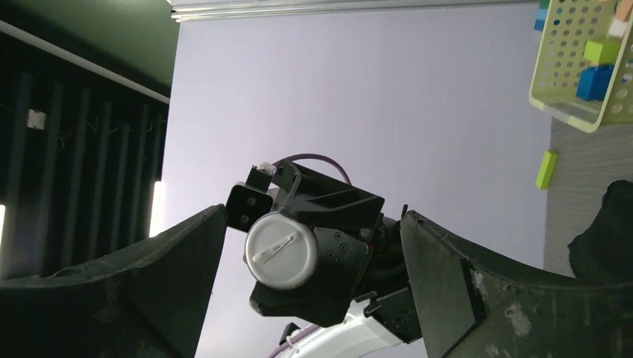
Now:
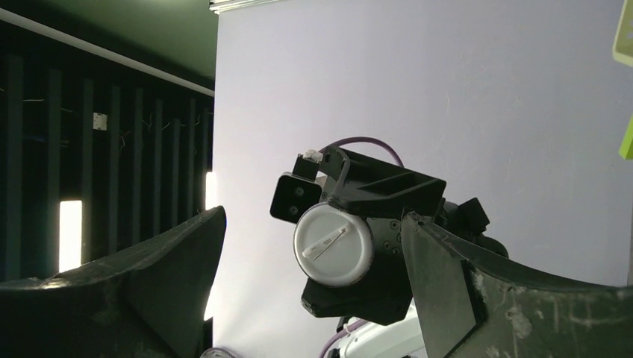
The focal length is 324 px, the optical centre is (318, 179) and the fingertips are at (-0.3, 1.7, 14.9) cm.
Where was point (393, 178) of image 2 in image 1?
[339, 193]
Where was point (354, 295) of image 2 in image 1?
[298, 297]
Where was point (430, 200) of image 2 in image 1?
[370, 214]
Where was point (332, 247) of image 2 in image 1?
[280, 253]
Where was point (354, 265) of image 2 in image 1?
[299, 269]
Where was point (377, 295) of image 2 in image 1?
[319, 298]
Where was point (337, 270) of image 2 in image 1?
[283, 274]
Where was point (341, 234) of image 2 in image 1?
[290, 241]
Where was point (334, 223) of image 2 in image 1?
[283, 231]
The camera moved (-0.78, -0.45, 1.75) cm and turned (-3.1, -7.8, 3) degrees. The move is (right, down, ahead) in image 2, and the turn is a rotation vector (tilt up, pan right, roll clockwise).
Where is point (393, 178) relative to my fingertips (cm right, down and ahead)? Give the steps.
Match in image 1: (339, 193)
Lens distortion: small
Corrected for the turn = (339, 193) rotated by (3.1, 7.8, -3) degrees = (384, 173)
Shift in x = 384 - 393 = -9 px, too small to triangulate
Estimated depth: about 19.0 cm
Right of the camera = (x - centre x) * depth / focal length = (393 - 318) * 19.0 / 324 = 4.4 cm
Down from the camera = (y - centre y) * depth / focal length = (178 - 179) * 19.0 / 324 = -0.1 cm
From the fingertips = (right, down, depth) - fingertips = (4.4, -0.1, 19.0) - (-0.3, 1.7, 14.9) = (4.7, -1.8, 4.1) cm
Between the fingers? no
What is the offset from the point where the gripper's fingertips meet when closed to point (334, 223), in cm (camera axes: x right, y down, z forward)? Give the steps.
Match in image 1: (283, 231)
Lens distortion: small
Corrected for the turn = (283, 231) rotated by (3.1, 7.8, -3) degrees = (330, 214)
Shift in y = 214 - 223 = -9 px, too small to triangulate
Estimated depth: about 15.4 cm
Right of the camera = (x - centre x) * depth / focal length = (334 - 318) * 15.4 / 324 = 0.8 cm
Down from the camera = (y - centre y) * depth / focal length = (223 - 179) * 15.4 / 324 = 2.1 cm
From the fingertips = (right, down, depth) - fingertips = (0.8, 2.1, 15.4) - (-0.3, 1.7, 14.9) = (1.1, 0.4, 0.5) cm
Between the fingers? yes
